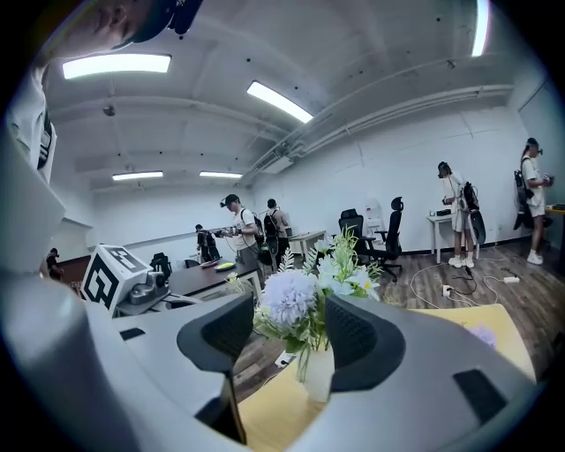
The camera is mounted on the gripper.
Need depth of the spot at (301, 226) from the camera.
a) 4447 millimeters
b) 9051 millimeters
a
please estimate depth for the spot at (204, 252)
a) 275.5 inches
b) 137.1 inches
b
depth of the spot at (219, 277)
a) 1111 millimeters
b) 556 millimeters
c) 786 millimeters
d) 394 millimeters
a
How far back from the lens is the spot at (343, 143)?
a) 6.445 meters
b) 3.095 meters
b
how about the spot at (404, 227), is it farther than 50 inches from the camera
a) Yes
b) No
a
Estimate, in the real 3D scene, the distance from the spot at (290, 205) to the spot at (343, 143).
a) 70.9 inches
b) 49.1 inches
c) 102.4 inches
c
